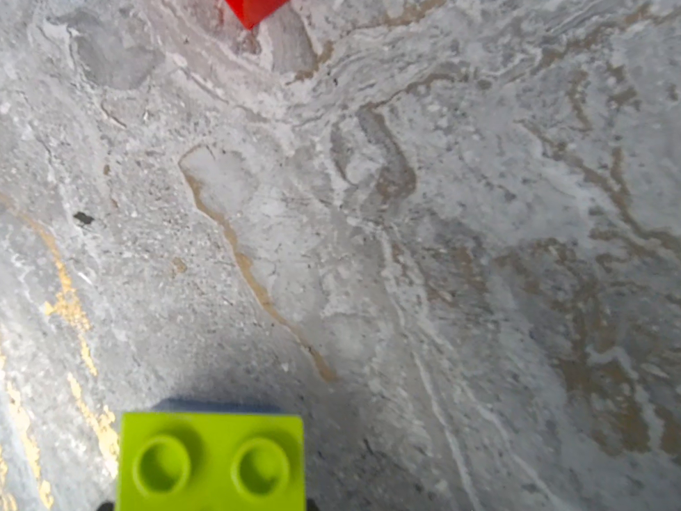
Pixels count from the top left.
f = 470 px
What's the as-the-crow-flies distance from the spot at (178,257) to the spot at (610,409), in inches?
4.3 inches
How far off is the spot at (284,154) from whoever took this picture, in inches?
5.0 inches
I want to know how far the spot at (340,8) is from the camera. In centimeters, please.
13.7 centimeters
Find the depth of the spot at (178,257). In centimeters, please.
11.8 centimeters
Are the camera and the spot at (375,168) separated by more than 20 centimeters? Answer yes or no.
No
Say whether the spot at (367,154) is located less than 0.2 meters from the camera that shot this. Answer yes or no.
Yes
